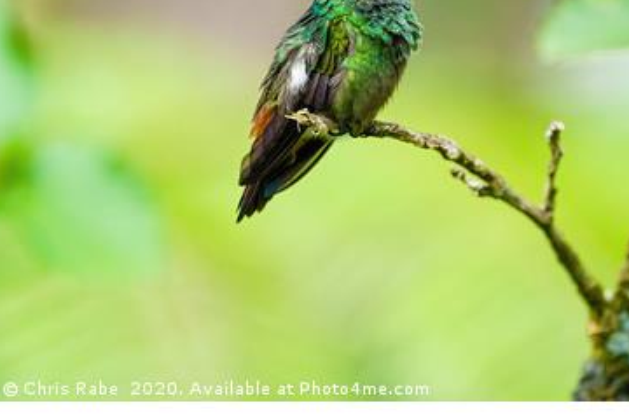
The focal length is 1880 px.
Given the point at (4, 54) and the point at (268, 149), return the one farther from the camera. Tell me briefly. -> Farther: the point at (4, 54)
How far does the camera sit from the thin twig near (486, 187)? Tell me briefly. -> 44.6 cm.
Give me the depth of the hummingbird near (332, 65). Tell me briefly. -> 50.9 cm, roughly.
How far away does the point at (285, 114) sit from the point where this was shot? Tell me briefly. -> Around 50.2 cm.
